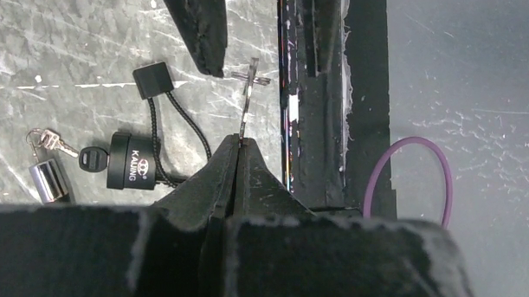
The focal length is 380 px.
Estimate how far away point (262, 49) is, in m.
0.416
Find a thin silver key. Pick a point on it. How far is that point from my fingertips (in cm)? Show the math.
Where the fingertips would meet: at (242, 145), depth: about 14.9 cm
Thin silver key: at (51, 142), depth: about 39.0 cm
Forward = object depth - fingertip depth = 39.0 - 14.9 = 24.1 cm
Right of the fingertips: about -21.1 cm
Down from the fingertips: about 2.6 cm
Total distance = sqrt(forward^2 + right^2 + down^2) = sqrt(24.1^2 + (-21.1)^2 + 2.6^2) = 32.1 cm
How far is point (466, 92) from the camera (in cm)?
44.5
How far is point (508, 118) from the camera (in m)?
0.454
